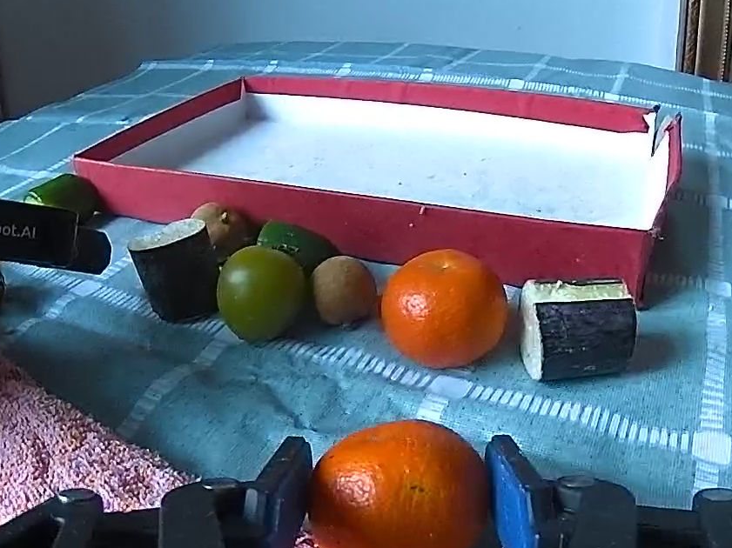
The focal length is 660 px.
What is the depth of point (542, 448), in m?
0.191
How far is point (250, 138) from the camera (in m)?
0.442
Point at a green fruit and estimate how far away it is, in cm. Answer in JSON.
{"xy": [261, 293], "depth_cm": 23.0}
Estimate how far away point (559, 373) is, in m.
0.210
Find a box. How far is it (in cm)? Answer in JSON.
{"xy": [551, 187], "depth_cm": 35.7}
